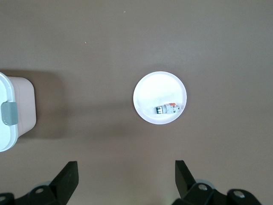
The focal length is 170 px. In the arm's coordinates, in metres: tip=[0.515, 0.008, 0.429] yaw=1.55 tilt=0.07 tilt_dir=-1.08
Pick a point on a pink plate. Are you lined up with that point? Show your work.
Pink plate: pixel (153, 91)
Spot straight below the gripper: (140, 101)
Gap right in the picture ~ 0.046 m
Gap up in the picture ~ 0.034 m
Picture right, in the arm's axes = (cos(yaw), sin(yaw)) = (cos(1.55), sin(1.55)) = (0.021, 1.000)
Picture up, in the arm's axes = (-sin(yaw), cos(yaw)) = (-1.000, 0.021)
Move = gap right * picture right + gap up * picture up = 0.046 * (0.021, 1.000) + 0.034 * (-1.000, 0.021) = (-0.033, 0.047) m
New position = tip + move = (0.515, 0.008) + (-0.033, 0.047) = (0.482, 0.055) m
Distance to move = sqrt((-0.033)**2 + 0.047**2) = 0.057 m
Lined up (within 0.02 m)? 0.057 >= 0.02, so no
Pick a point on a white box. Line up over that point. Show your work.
White box: pixel (10, 110)
Spot straight below the gripper: (140, 101)
Gap right in the picture ~ -0.353 m
Gap up in the picture ~ 0.000 m
Picture right, in the arm's axes = (cos(yaw), sin(yaw)) = (cos(1.55), sin(1.55)) = (0.021, 1.000)
Picture up, in the arm's axes = (-sin(yaw), cos(yaw)) = (-1.000, 0.021)
Move = gap right * picture right + gap up * picture up = -0.353 * (0.021, 1.000) + 0.000 * (-1.000, 0.021) = (-0.007, -0.353) m
New position = tip + move = (0.515, 0.008) + (-0.007, -0.353) = (0.508, -0.345) m
Distance to move = sqrt((-0.007)**2 + (-0.353)**2) = 0.353 m
Lined up already (within 0.02 m)? 0.353 >= 0.02, so no
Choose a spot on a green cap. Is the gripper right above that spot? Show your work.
Green cap: pixel (158, 110)
Spot straight below the gripper: (140, 101)
Gap right in the picture ~ 0.064 m
Gap up in the picture ~ -0.028 m
Picture right, in the arm's axes = (cos(yaw), sin(yaw)) = (cos(1.55), sin(1.55)) = (0.021, 1.000)
Picture up, in the arm's axes = (-sin(yaw), cos(yaw)) = (-1.000, 0.021)
Move = gap right * picture right + gap up * picture up = 0.064 * (0.021, 1.000) + (-0.028) * (-1.000, 0.021) = (0.029, 0.063) m
New position = tip + move = (0.515, 0.008) + (0.029, 0.063) = (0.544, 0.071) m
Distance to move = sqrt(0.029**2 + 0.063**2) = 0.069 m
Lined up (within 0.02 m)? 0.069 >= 0.02, so no
